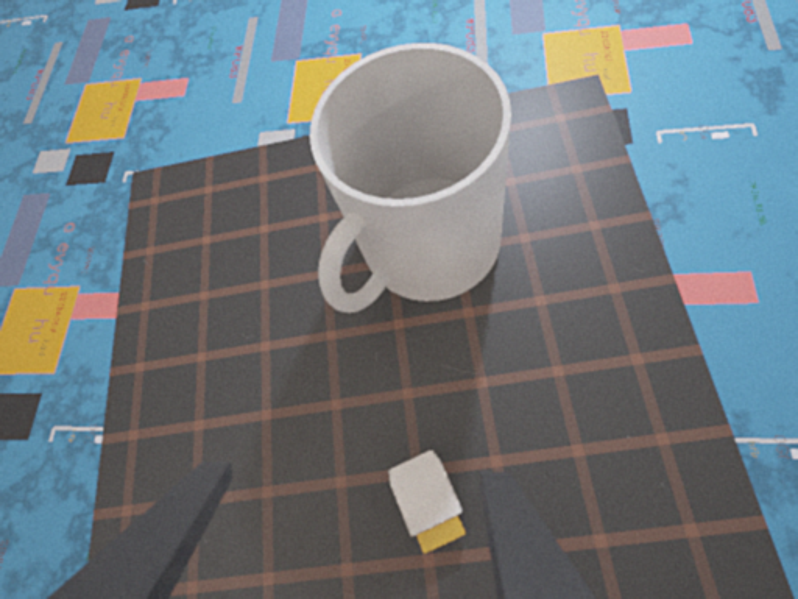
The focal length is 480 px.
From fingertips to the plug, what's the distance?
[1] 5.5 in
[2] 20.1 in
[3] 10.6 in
[1] 5.5 in
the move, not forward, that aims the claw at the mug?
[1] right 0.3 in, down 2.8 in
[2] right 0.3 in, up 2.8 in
[2] right 0.3 in, up 2.8 in
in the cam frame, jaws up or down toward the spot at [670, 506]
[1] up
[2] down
[2] down
